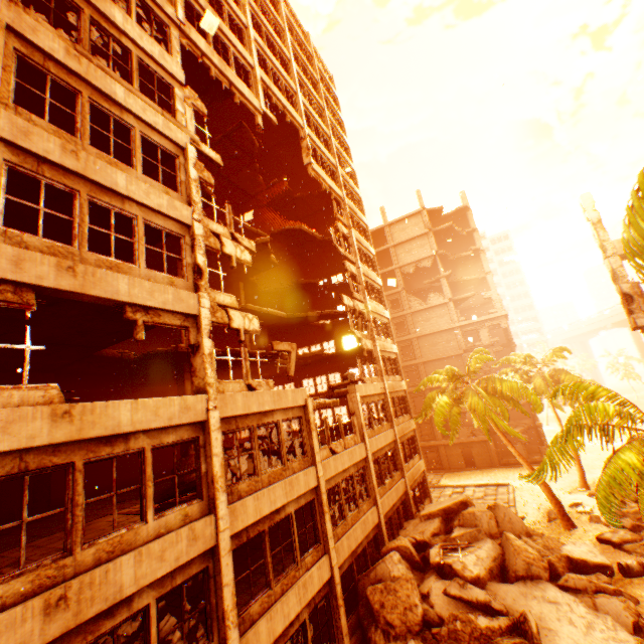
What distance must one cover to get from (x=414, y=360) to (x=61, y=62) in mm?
37171

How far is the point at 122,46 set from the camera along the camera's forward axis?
10039mm

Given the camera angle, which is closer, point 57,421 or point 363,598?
point 57,421

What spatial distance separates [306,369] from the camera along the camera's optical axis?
29.5 meters

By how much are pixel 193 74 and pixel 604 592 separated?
1066 inches

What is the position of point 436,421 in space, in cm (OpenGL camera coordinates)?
(761, -660, -2145)

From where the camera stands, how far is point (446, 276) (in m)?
38.6

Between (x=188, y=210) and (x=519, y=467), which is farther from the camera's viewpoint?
(x=519, y=467)

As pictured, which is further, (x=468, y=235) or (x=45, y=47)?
(x=468, y=235)

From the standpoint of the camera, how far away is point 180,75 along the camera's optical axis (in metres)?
11.9

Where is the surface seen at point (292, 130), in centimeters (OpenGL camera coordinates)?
(-204, 1320, -2217)

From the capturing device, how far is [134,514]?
9914mm

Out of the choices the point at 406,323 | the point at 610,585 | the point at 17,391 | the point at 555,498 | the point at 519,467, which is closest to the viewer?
the point at 17,391

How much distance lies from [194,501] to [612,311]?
93.9m

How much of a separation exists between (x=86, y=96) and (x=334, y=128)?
82.6 ft

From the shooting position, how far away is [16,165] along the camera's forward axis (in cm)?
664

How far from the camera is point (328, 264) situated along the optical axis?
29.8 m

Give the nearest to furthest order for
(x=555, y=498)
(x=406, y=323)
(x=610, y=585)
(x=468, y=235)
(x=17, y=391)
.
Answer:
(x=17, y=391) → (x=610, y=585) → (x=555, y=498) → (x=406, y=323) → (x=468, y=235)

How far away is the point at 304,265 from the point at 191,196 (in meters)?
18.7

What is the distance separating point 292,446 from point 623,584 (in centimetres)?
1420

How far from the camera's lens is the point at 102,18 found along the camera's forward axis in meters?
9.56

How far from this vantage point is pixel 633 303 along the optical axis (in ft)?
41.5

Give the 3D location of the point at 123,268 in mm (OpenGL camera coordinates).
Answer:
(-4938, 1337, -8000)
